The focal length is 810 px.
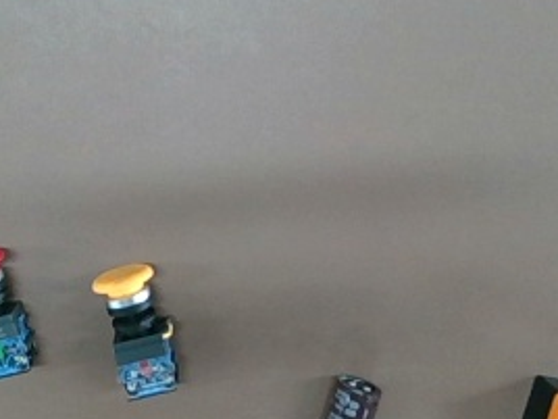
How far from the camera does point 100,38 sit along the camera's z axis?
48.5 cm

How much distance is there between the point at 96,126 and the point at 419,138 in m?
0.201

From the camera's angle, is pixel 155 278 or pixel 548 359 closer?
pixel 155 278

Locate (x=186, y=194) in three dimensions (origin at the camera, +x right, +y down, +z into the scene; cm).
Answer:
(-5.9, -0.9, 50.6)

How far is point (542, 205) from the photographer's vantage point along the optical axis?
53.0cm

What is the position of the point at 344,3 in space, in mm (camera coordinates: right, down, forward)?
(39, -124, 496)

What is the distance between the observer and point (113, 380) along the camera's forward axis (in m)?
0.523

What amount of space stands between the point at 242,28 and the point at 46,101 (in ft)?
0.420

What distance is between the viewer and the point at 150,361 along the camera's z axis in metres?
0.495

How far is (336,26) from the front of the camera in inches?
19.60

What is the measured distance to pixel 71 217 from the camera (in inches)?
19.74

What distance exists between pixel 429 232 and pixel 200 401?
0.609ft

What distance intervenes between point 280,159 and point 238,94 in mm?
48

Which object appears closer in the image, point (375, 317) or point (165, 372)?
point (165, 372)

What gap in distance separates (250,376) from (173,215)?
0.119 meters

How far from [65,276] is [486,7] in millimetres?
310

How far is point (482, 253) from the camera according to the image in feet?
1.744

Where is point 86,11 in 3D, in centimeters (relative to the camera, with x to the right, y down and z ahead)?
(-11.7, -12.0, 48.1)

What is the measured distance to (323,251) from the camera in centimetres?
52.1

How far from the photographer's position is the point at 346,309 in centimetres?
52.9
